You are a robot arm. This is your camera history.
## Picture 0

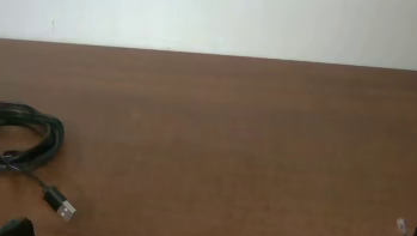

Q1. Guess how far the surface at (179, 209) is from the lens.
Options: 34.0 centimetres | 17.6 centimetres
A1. 34.0 centimetres

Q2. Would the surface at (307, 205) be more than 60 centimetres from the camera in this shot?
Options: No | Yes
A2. No

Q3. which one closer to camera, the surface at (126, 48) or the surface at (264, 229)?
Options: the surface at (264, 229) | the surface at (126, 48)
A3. the surface at (264, 229)

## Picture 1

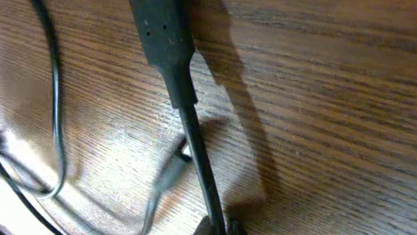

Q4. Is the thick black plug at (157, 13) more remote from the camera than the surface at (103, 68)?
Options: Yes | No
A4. No

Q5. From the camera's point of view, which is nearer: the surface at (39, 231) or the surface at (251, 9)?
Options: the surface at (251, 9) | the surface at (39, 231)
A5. the surface at (251, 9)

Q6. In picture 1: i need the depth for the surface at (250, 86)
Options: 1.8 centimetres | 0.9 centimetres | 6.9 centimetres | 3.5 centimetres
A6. 6.9 centimetres

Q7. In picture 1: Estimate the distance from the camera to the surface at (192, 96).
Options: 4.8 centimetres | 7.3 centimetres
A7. 7.3 centimetres

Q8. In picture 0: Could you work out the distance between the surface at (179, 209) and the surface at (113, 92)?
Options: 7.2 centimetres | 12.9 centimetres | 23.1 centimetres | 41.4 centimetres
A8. 23.1 centimetres

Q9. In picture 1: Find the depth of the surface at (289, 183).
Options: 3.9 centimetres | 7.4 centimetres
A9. 7.4 centimetres

